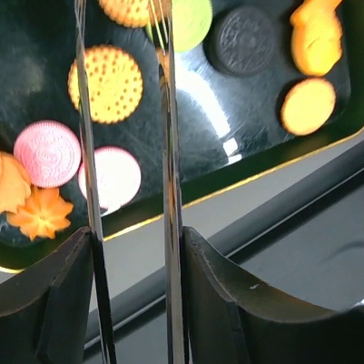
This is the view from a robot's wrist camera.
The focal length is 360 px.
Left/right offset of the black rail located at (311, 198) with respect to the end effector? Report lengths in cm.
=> Right: 16.1 centimeters.
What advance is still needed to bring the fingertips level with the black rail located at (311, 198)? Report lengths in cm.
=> Roughly 12.3 centimeters.
